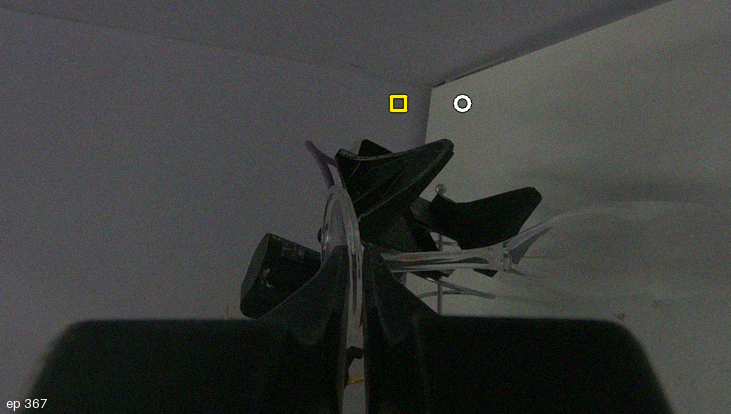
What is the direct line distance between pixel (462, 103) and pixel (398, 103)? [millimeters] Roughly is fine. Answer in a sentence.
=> The estimated distance from pixel (398, 103) to pixel (462, 103) is 151 mm.
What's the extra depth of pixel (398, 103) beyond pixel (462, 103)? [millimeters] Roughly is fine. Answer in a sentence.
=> Pixel (398, 103) is farther from the camera than pixel (462, 103) by 112 mm.
